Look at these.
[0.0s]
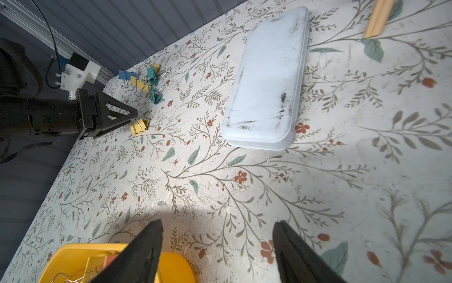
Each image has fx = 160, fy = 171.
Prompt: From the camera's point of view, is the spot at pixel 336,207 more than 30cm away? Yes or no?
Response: no

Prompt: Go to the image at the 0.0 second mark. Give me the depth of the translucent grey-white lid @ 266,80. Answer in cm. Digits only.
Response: 20.0

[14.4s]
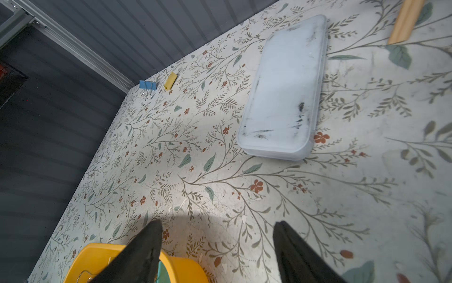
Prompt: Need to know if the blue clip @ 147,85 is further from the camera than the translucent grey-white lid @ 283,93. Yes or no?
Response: yes

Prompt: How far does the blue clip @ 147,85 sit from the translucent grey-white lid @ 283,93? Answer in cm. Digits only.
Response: 48.3

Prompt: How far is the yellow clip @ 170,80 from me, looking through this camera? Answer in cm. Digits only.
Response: 48.2

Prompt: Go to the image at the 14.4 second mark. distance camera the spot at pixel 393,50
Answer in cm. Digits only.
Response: 17.5

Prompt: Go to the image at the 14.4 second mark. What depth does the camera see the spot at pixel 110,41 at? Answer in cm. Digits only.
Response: 59.9

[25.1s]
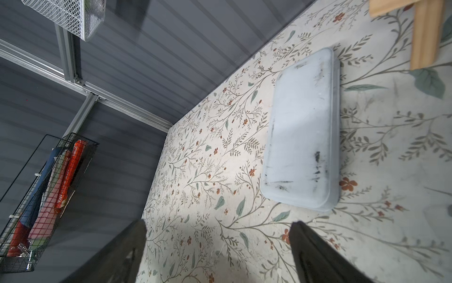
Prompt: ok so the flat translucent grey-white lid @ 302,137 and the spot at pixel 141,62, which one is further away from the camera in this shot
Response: spot at pixel 141,62

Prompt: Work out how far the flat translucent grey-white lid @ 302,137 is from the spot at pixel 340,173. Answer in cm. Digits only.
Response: 5.3

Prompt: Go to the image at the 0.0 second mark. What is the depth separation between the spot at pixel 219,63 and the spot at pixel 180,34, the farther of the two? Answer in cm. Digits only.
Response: 19.0

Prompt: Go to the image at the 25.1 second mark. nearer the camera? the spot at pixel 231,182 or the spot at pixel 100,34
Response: spot at pixel 231,182

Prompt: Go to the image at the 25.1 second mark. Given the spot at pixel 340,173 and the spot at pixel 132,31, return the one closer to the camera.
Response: spot at pixel 340,173

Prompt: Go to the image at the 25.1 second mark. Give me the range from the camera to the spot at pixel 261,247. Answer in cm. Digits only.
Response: 22.0

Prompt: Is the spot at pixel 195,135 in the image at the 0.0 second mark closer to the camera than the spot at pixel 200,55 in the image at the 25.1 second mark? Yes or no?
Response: yes

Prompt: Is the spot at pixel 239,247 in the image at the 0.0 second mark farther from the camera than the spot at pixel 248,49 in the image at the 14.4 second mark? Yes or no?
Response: no

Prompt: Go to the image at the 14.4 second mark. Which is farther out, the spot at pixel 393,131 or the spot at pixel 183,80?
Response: spot at pixel 183,80

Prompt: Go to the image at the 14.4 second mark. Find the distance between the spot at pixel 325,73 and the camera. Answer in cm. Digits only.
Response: 21.2

